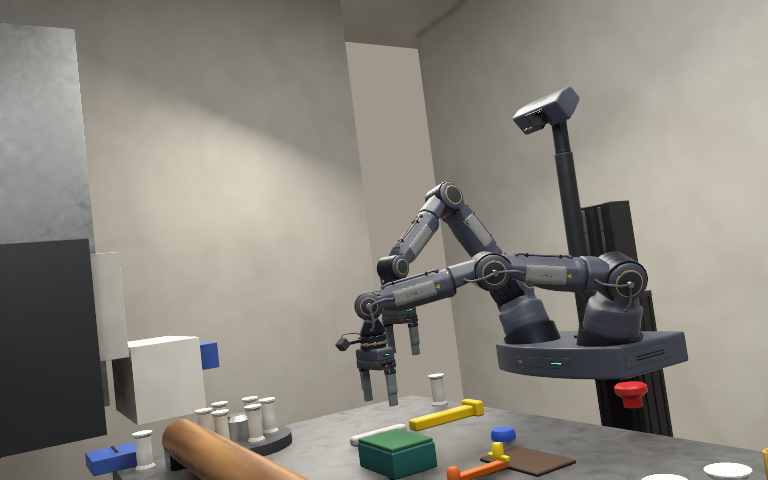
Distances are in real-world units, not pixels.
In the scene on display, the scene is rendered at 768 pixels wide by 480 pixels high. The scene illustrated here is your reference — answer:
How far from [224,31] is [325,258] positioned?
1446mm

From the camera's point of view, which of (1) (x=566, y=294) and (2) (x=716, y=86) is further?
(1) (x=566, y=294)

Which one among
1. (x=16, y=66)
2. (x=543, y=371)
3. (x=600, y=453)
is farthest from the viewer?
(x=16, y=66)

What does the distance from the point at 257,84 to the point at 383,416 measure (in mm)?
2540

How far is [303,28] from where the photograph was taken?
155.62 inches

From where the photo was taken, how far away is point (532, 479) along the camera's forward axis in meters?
1.10

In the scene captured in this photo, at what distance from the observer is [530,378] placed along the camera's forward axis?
422.7cm

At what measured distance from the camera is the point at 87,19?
3309 millimetres

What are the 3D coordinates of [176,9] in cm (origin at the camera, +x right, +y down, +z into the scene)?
(-116.0, -128.9, 355.6)

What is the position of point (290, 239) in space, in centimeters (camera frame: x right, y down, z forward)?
(-55.0, -0.3, 373.9)

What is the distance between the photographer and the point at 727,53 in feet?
9.69

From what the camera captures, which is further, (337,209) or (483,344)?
(483,344)

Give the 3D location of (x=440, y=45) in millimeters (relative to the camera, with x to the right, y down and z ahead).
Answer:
(426, -1466, 4794)

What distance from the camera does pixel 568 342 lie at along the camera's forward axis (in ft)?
5.72

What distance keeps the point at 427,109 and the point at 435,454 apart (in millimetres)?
4027

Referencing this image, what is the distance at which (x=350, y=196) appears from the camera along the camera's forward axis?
13.055 feet

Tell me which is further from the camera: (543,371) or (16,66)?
(16,66)

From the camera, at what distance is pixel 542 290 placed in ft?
13.37

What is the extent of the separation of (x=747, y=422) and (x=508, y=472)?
240.8 cm

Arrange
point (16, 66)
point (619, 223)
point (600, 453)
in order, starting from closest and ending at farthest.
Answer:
1. point (600, 453)
2. point (619, 223)
3. point (16, 66)

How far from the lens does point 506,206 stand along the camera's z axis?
430.4cm

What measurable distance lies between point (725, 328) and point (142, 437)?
270.4cm

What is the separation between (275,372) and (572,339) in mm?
2183
